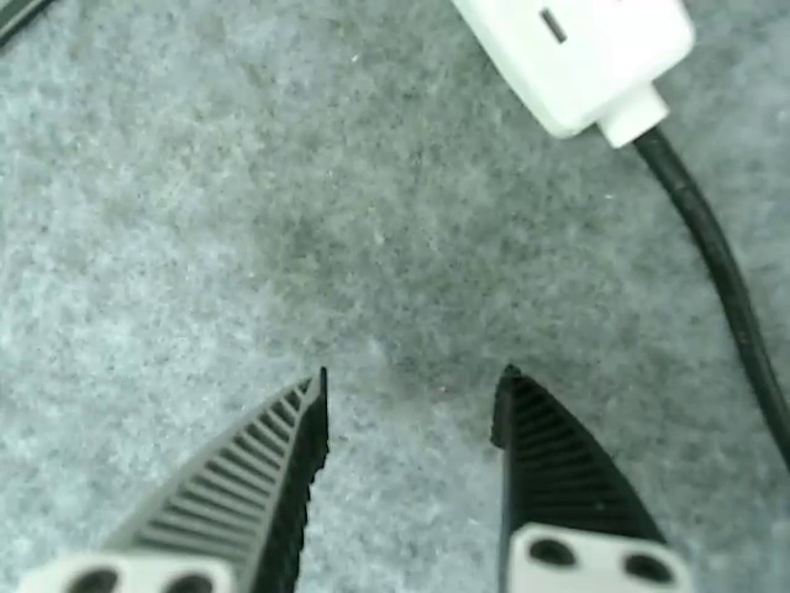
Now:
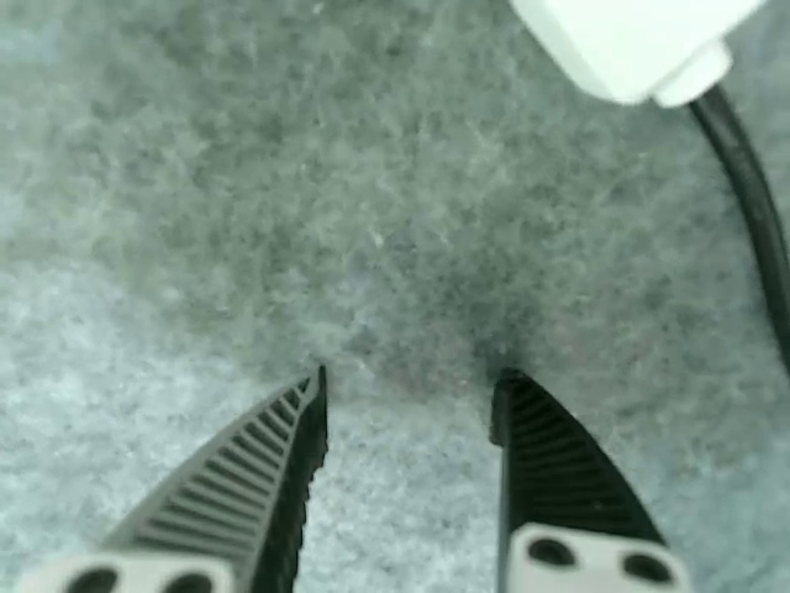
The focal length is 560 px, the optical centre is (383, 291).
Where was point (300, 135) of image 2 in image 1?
[331, 148]
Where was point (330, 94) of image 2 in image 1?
[357, 120]
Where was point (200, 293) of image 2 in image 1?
[238, 267]
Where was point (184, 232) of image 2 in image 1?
[236, 213]
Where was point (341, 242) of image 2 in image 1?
[351, 239]
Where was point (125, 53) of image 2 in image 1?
[222, 77]
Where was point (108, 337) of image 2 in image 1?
[162, 295]
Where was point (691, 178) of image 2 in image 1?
[654, 224]
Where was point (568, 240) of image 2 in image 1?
[543, 264]
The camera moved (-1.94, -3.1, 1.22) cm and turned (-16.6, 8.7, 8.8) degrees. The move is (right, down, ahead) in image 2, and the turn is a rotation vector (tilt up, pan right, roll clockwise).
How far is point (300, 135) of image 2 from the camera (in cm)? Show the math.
Same point in image 1: (331, 148)
Lens distortion: small
With the camera's turn undone = (331, 148) rotated by (16.6, -8.7, -8.8) degrees = (191, -33)
Parallax in y = -33 - 135 = -168 px
Pixels from centre = -33 - 291 = -324 px
Depth = (focal length · move down - pixels from centre · move ahead) / parallax = (560 · (-3.1) - (-324) · 1.22) / (-168) = (-1736 - (-395.28)) / (-168) = -1340.72 / (-168) = 8.0 cm
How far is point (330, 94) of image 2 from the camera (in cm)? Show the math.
Same point in image 1: (357, 120)
Lens distortion: small
With the camera's turn undone = (357, 120) rotated by (16.6, -8.7, -8.8) degrees = (215, -73)
Parallax in y = -73 - 94 = -167 px
Pixels from centre = -73 - 291 = -364 px
Depth = (focal length · move down - pixels from centre · move ahead) / parallax = (560 · (-3.1) - (-364) · 1.22) / (-167) = (-1736 - (-444.08)) / (-167) = -1291.92 / (-167) = 7.7 cm
